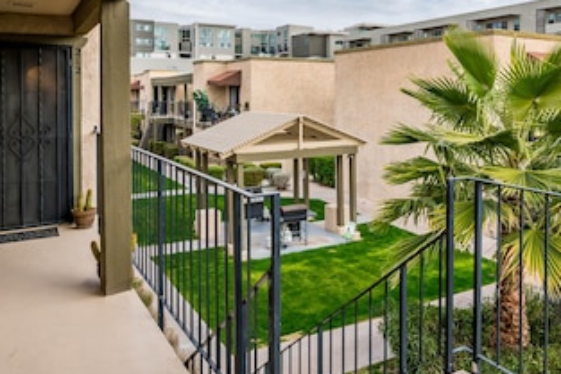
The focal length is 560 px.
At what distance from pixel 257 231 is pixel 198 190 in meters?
8.89

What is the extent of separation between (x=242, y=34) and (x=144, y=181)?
5370 cm

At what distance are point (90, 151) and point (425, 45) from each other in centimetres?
862

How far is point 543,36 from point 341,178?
6.01 m

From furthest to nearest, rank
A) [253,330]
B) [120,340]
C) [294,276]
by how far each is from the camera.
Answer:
[294,276]
[120,340]
[253,330]

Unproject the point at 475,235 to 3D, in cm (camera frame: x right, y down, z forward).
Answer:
(104, 26, 288)

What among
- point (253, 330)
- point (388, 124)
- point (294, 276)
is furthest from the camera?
point (388, 124)

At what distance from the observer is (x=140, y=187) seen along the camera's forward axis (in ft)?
18.3

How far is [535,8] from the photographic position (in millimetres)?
33837

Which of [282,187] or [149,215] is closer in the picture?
[149,215]

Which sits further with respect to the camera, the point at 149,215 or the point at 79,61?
the point at 79,61

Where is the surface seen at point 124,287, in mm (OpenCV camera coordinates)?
(-1206, 781, 5046)

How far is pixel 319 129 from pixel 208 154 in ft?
8.15

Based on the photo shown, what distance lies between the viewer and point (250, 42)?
57.5 metres

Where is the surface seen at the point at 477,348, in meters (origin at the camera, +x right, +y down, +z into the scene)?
(1.07, 0.87, 3.00)

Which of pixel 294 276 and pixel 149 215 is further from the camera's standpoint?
pixel 294 276

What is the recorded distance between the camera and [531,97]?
466cm

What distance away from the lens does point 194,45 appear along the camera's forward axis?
5512 cm

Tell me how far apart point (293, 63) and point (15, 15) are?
54.9 ft

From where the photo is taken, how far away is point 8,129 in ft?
23.8

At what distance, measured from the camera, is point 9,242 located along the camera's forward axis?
6801 millimetres

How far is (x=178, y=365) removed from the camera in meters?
3.72

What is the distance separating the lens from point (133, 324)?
14.3 feet
